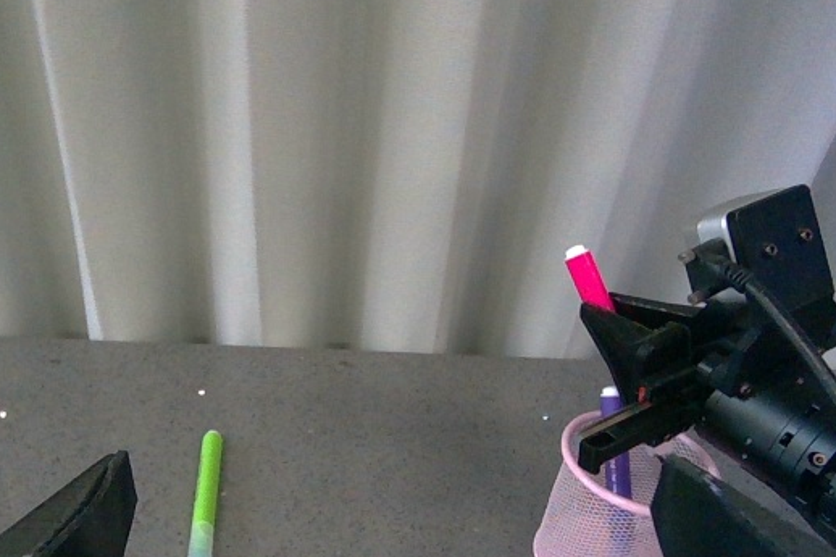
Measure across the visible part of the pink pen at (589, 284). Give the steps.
Real size ≈ 3.1 cm
Edges: (573, 248), (600, 306)
Apparent size = √((600 - 573)² + (306 - 248)²) = 64 px
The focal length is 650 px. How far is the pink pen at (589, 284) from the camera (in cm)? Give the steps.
Distance = focal length · real size / apparent size = 650 · 3.1 / 64 = 31.5 cm
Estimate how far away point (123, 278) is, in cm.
62.4
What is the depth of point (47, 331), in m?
0.702
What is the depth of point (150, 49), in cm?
52.4
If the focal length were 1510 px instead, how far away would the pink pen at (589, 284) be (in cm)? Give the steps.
Distance = focal length · real size / apparent size = 1510 · 3.1 / 64 = 73.1 cm
